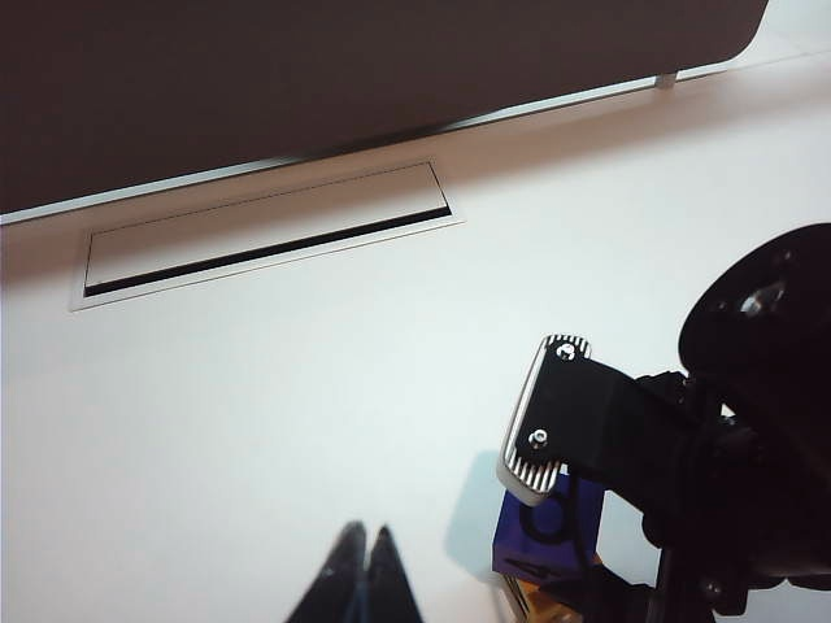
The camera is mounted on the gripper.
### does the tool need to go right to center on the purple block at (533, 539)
Yes.

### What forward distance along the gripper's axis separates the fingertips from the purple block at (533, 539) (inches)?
Around 6.0 inches.

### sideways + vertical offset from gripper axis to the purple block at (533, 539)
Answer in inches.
Right: 2.5 inches, then down: 7.0 inches.

